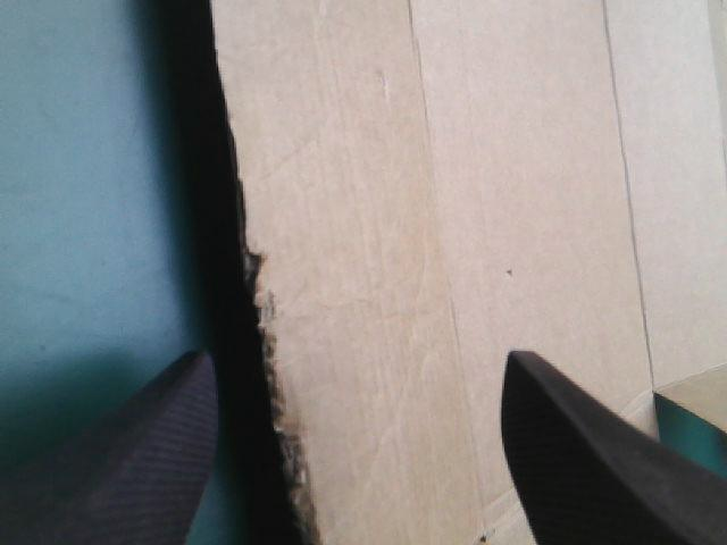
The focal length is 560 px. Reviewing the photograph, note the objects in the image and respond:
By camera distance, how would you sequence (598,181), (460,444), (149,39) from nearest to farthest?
(149,39) < (460,444) < (598,181)

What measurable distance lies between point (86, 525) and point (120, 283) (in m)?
0.074

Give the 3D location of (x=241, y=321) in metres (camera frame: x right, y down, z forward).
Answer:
(-0.032, 0.021, 0.151)

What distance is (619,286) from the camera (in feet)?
1.014

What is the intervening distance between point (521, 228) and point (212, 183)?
0.491ft

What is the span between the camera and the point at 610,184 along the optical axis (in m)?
0.311

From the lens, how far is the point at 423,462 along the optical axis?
0.194 meters

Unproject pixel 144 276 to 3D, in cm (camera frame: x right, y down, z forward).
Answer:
(-5.1, 0.8, 13.4)

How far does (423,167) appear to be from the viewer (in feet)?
0.676

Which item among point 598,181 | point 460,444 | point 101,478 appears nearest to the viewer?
point 101,478

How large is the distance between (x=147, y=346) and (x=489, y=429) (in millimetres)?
144

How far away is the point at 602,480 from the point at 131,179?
0.114m

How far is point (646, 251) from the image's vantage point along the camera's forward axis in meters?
0.333

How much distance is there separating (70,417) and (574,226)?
23.5cm

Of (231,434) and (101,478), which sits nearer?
(101,478)

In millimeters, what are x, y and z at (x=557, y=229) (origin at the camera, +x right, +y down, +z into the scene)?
(95, -7, 269)

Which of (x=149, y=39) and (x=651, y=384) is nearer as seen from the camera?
(x=149, y=39)

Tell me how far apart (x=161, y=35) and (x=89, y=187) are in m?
0.044

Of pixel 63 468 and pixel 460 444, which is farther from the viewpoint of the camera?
pixel 460 444

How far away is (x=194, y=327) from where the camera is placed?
5.59 inches

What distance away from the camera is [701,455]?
36.3 cm

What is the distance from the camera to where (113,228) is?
130mm

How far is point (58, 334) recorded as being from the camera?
0.122 m
